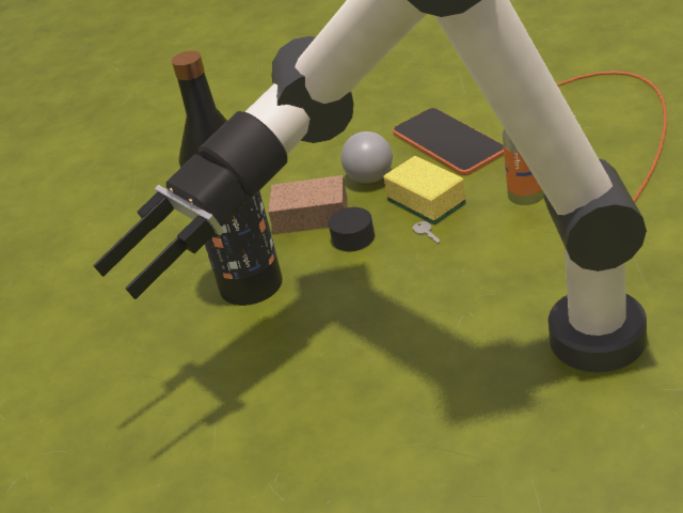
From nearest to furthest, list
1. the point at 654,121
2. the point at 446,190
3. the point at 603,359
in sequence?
1. the point at 603,359
2. the point at 446,190
3. the point at 654,121

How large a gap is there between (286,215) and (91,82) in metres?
0.592

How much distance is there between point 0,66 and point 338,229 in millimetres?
866

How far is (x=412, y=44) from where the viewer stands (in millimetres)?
1696

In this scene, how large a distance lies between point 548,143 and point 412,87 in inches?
26.82

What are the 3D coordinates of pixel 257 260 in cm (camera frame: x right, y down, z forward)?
(-9.4, 0.4, 123.2)

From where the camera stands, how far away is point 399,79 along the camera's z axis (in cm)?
161.6

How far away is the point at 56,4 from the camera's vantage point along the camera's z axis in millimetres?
2049

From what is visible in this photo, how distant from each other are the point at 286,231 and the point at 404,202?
0.498 feet

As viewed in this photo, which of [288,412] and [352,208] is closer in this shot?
[288,412]

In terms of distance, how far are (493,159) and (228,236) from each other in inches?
15.51

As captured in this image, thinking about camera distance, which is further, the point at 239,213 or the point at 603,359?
the point at 239,213

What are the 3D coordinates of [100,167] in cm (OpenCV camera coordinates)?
(-34.2, -12.7, 156.1)

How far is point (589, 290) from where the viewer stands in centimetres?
104.3

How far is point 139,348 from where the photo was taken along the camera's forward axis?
123.5 cm

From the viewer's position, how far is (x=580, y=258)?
0.997 metres

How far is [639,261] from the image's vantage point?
3.957 feet

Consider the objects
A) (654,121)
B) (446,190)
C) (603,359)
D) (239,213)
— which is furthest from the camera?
(654,121)

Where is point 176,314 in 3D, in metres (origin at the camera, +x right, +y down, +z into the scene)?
(-0.191, 0.067, 1.272)

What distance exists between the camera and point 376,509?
100.0cm

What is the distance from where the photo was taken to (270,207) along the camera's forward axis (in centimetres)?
134.6

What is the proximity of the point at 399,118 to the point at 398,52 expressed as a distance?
193mm

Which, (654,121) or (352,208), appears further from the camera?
(654,121)
